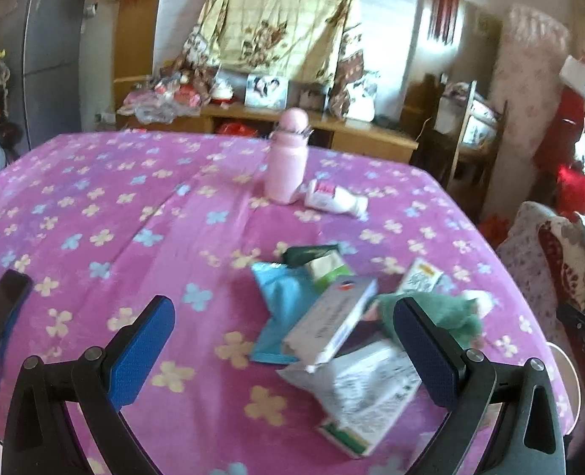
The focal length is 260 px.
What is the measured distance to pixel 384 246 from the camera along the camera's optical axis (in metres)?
0.415

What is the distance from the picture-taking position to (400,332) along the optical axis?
0.343 ft

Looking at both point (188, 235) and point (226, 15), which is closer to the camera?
point (188, 235)

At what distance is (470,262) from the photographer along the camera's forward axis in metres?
0.419

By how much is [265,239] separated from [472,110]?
149.9 centimetres

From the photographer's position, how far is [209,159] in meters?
0.585

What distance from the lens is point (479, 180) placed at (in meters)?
1.380

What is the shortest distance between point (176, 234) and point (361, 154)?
4.330 ft

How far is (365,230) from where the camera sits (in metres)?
0.444

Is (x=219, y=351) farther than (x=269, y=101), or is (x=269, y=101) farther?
(x=269, y=101)

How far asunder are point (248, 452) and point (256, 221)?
1.074ft

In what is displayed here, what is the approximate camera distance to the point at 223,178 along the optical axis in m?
0.516

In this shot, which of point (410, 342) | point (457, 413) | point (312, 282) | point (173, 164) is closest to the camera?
point (457, 413)

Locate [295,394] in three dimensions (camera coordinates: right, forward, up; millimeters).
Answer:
(4, 209, -145)

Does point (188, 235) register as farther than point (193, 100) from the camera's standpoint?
No

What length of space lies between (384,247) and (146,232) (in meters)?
0.378

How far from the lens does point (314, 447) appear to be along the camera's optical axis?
0.168 m

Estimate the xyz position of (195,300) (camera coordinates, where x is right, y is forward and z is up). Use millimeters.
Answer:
(-109, 275, -72)

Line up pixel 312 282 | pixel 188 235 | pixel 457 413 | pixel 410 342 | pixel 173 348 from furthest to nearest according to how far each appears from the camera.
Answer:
pixel 188 235 > pixel 312 282 > pixel 173 348 > pixel 410 342 > pixel 457 413

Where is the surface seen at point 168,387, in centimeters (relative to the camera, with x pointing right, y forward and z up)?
(-11.1, 18.9, -13.7)

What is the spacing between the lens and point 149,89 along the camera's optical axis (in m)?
1.162

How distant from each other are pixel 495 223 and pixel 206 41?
1.955m

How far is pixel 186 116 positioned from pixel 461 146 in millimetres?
1574
